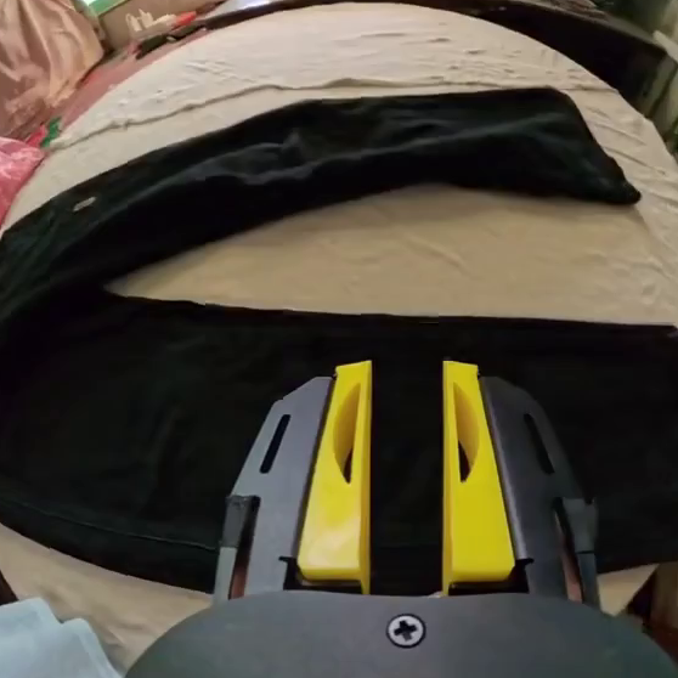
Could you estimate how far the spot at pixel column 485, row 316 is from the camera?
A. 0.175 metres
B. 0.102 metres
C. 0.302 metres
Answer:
C
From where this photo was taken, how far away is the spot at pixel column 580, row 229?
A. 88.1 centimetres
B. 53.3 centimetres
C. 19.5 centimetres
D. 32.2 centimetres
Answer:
D
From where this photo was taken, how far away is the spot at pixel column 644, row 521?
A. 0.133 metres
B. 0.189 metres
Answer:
B
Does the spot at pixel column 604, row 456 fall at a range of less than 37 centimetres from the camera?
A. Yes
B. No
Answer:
A
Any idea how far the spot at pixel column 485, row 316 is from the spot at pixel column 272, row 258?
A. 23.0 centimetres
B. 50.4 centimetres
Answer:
A
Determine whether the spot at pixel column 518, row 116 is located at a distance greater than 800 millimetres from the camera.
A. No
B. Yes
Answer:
A
